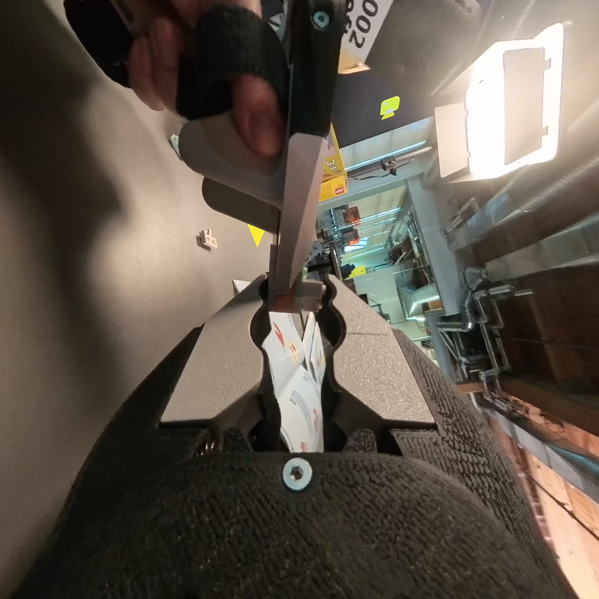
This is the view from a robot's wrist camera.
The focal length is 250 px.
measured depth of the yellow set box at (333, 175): 0.42 m
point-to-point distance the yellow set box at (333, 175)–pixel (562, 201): 3.92 m
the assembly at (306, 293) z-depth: 0.12 m
